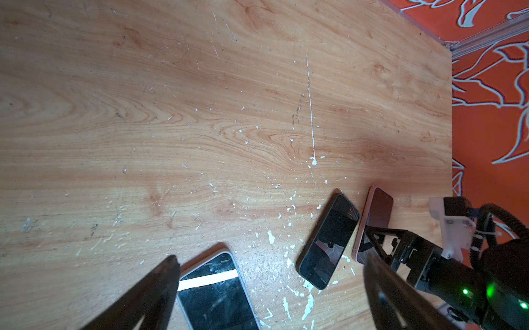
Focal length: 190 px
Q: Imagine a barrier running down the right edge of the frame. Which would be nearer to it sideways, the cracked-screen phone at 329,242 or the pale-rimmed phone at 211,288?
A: The cracked-screen phone
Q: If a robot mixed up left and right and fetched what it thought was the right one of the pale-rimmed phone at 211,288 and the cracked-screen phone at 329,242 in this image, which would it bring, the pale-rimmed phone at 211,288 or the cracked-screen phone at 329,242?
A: The pale-rimmed phone
